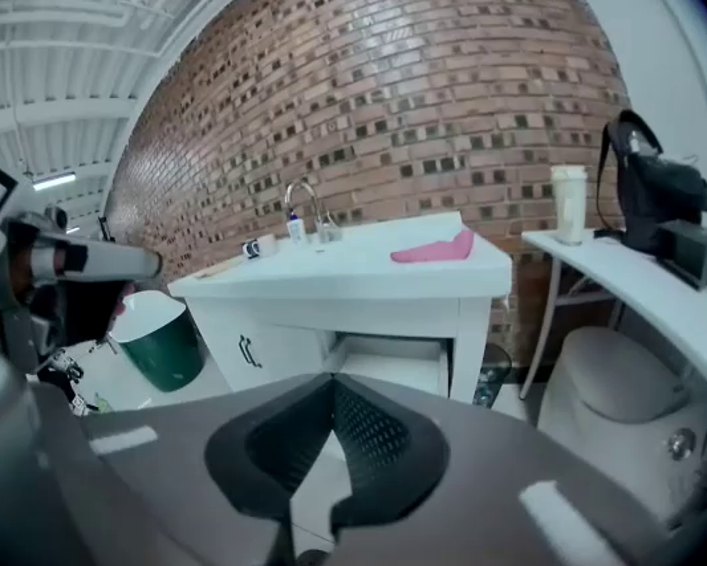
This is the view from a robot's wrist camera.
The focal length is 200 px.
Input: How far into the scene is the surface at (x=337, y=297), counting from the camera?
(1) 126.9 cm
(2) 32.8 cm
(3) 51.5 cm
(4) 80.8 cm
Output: 2
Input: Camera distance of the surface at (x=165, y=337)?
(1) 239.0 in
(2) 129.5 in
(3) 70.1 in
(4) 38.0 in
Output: 4
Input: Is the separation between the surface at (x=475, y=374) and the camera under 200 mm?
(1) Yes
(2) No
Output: 2
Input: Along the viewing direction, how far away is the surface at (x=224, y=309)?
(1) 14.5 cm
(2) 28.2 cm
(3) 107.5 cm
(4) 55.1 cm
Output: 4
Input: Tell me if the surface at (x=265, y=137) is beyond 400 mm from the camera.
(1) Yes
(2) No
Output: 1
